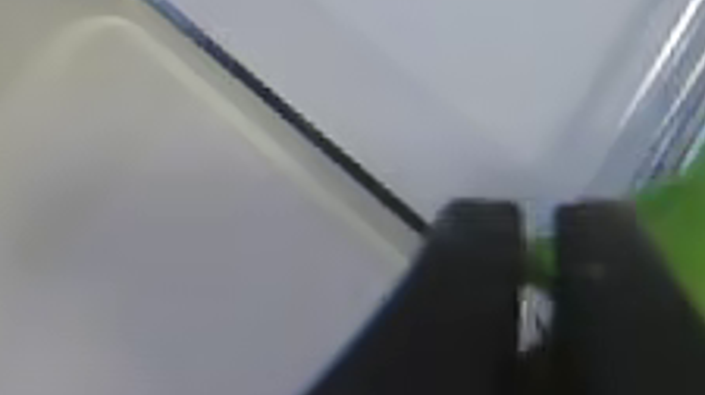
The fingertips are 19.1 cm off the work surface.
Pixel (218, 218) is 0.0 cm above the work surface.
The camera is 31.0 cm above the work surface.
